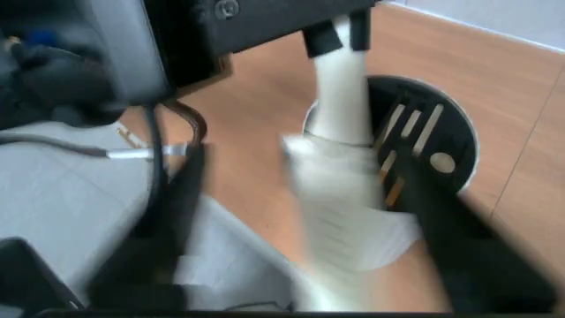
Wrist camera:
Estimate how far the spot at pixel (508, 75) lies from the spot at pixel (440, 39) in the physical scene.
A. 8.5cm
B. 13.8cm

B. 13.8cm

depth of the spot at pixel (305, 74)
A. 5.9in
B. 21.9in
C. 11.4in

B. 21.9in

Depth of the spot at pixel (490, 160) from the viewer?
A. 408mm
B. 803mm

A. 408mm

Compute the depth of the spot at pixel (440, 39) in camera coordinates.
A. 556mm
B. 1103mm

A. 556mm

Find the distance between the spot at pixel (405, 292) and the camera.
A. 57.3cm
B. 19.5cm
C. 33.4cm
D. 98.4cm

C. 33.4cm

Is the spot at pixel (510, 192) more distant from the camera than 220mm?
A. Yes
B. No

A. Yes

